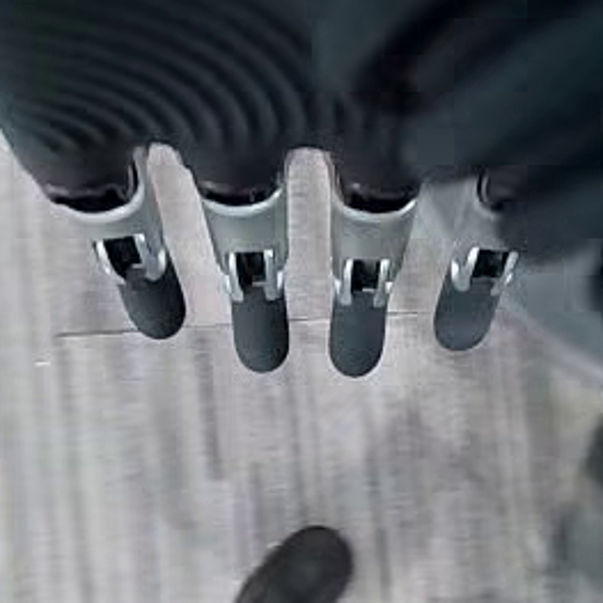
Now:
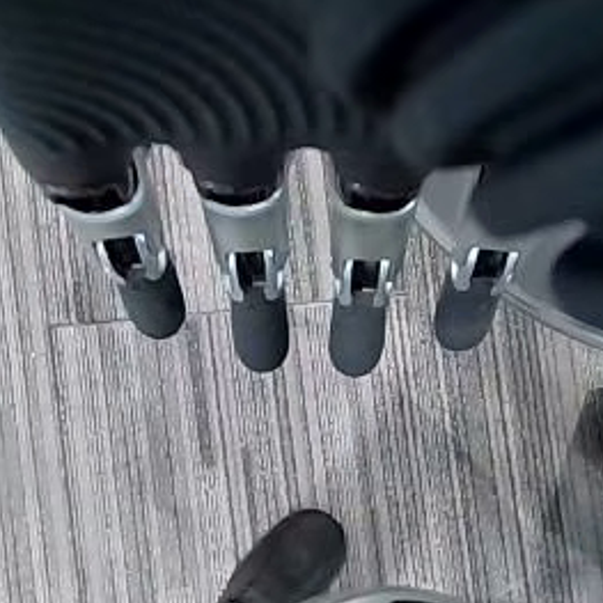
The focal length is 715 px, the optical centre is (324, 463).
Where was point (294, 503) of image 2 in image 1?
[301, 519]
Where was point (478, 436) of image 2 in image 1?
[486, 457]
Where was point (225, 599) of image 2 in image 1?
out of view
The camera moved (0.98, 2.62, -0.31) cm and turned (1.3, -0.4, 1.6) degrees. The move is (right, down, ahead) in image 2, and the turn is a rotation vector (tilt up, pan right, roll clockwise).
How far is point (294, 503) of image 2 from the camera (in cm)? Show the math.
Match in image 1: (301, 519)
Lens distortion: small
Without the rotation = (301, 519) rotated by (-1.3, 0.4, -1.6) degrees = (308, 536)
Disparity in y = 536 - 503 = 33 px
Pixels from centre = 536 - 463 = 73 px
Depth = (focal length × move down - pixels from centre × move ahead) / disparity = (715 × 2.62 - 73 × (-0.31)) / 33 = (1873.3 - (-22.63)) / 33 = 1895.93 / 33 = 57.5 cm
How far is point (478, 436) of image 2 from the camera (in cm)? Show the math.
Match in image 1: (486, 457)
Lens distortion: small
Without the rotation = (486, 457) rotated by (-1.3, 0.4, -1.6) degrees = (491, 469)
Disparity in y = 469 - 436 = 33 px
Pixels from centre = 469 - 463 = 6 px
Depth = (focal length × move down - pixels from centre × move ahead) / disparity = (715 × 2.62 - 6 × (-0.31)) / 33 = (1873.3 - (-1.86)) / 33 = 1875.16 / 33 = 56.8 cm
